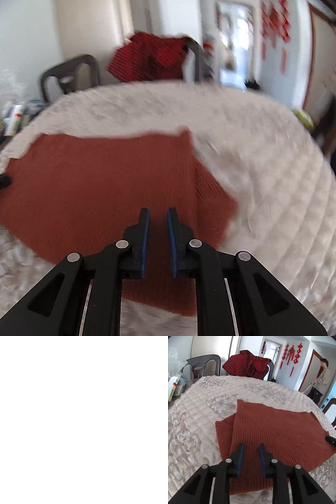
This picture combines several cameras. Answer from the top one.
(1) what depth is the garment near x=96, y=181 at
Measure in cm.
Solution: 16.6 cm
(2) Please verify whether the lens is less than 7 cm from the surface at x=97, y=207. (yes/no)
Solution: no
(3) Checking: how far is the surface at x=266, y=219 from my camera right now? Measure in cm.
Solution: 13.7 cm
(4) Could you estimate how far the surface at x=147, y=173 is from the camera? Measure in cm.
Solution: 17.5 cm
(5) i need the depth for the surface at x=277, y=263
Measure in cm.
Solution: 10.1 cm
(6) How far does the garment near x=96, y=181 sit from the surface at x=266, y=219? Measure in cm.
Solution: 19.0 cm
